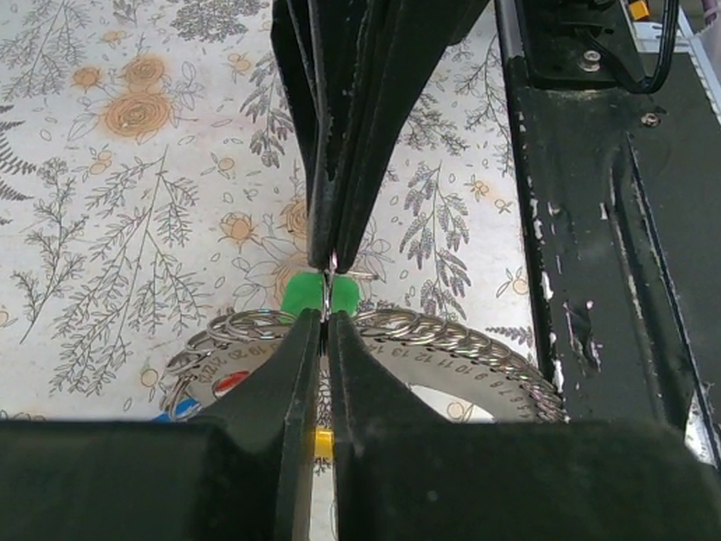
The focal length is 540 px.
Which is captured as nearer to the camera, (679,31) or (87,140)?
(87,140)

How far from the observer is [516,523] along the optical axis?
0.031 m

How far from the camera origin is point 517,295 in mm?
271

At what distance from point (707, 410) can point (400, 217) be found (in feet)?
0.539

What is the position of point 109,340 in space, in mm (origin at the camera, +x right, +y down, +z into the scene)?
(-120, 33, 255)

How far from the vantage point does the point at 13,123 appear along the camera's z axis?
0.330 m

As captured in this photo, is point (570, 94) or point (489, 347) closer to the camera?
point (489, 347)

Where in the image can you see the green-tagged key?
(302, 294)

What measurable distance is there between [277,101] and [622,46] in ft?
0.750

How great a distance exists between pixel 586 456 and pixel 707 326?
270 millimetres

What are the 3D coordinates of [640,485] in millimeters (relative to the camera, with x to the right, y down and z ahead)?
(17, 13, 33)

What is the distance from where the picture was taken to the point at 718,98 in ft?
1.113

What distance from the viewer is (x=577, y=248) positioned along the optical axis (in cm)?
28.4

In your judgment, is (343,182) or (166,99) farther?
(166,99)

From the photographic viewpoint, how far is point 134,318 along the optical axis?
262mm

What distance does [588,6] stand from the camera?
1.215 ft

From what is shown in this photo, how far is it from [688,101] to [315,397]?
0.335m

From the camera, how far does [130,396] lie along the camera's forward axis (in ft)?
0.793
